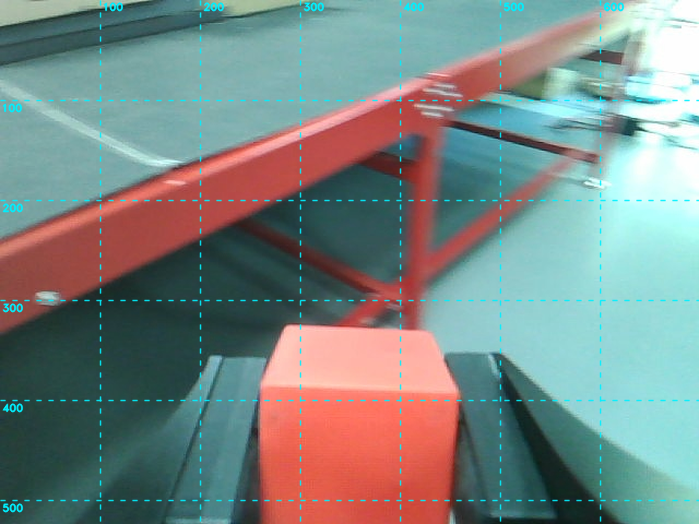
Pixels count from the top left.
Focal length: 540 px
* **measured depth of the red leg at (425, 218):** 126.1 cm
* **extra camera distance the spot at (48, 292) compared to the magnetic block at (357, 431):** 53.7 cm
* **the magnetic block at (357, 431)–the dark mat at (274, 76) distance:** 107.7 cm
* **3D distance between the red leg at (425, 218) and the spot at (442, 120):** 26.3 cm
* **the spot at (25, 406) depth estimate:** 137.8 cm
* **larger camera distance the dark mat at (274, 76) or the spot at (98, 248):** the dark mat at (274, 76)
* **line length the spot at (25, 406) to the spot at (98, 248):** 97.1 cm
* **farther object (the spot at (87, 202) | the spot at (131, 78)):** the spot at (131, 78)
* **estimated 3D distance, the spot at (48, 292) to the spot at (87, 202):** 11.5 cm
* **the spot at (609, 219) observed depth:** 204.7 cm
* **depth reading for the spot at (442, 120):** 107.6 cm
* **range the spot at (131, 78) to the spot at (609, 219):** 172.1 cm
